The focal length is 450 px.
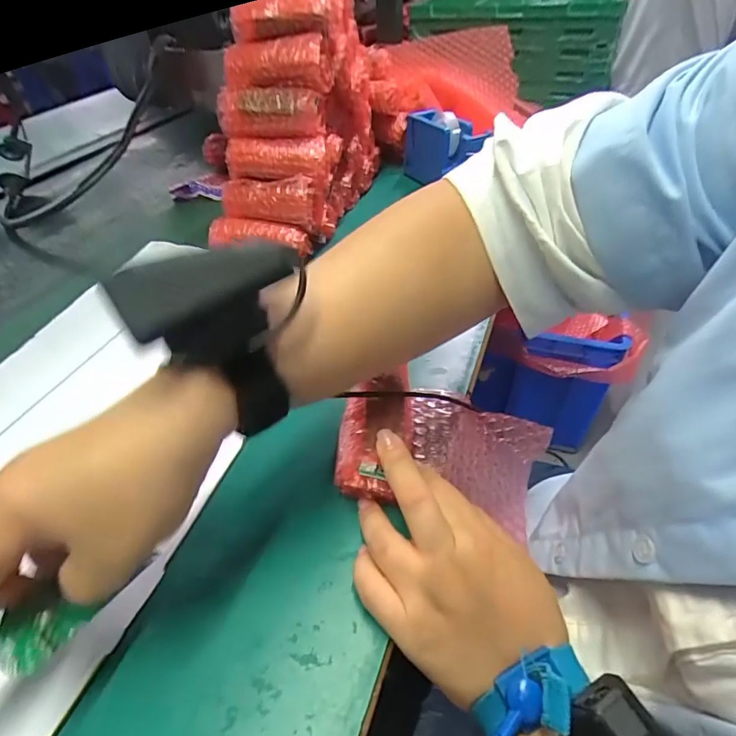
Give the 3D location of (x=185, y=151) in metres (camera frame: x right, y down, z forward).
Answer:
(-0.358, -0.424, 0.888)

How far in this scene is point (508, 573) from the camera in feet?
0.761

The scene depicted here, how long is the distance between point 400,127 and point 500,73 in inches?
5.90

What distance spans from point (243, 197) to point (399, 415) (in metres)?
0.322

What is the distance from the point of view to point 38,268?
563mm

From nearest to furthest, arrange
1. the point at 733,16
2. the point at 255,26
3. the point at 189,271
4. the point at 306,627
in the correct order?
the point at 189,271, the point at 306,627, the point at 255,26, the point at 733,16

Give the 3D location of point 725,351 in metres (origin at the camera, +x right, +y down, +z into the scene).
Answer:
(0.137, -0.006, 0.177)

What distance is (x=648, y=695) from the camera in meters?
0.207

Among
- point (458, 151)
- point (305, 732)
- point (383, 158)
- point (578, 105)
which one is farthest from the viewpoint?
point (383, 158)

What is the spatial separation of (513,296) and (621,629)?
7.32 inches

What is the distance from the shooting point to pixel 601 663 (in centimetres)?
24.5

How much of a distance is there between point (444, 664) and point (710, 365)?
180 mm

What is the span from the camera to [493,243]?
251 millimetres

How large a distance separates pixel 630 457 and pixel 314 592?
0.179 m

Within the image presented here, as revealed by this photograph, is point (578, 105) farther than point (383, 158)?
No

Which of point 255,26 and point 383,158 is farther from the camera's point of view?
point 383,158

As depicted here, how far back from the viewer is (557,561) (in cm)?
28.1

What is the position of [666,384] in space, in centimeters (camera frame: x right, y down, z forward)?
(13.3, 0.7, 20.4)

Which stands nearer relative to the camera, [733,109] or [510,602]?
[733,109]

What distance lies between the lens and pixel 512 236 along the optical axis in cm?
25.1

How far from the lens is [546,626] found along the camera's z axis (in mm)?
224

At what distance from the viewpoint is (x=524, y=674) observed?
20.8 centimetres

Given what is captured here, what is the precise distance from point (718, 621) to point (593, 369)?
2.710ft
